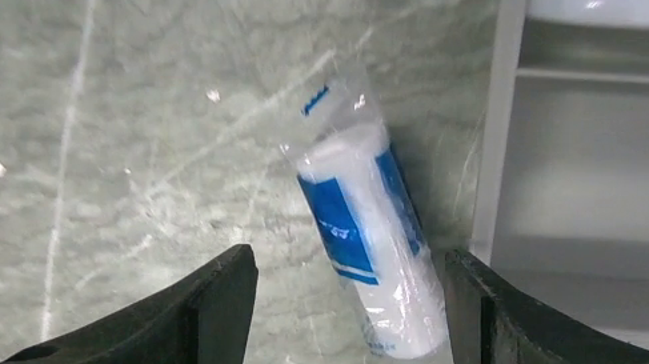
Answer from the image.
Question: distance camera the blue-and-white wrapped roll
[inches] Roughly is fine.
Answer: 7 inches

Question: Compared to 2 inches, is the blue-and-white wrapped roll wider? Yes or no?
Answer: no

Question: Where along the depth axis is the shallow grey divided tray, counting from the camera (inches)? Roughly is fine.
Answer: 7 inches

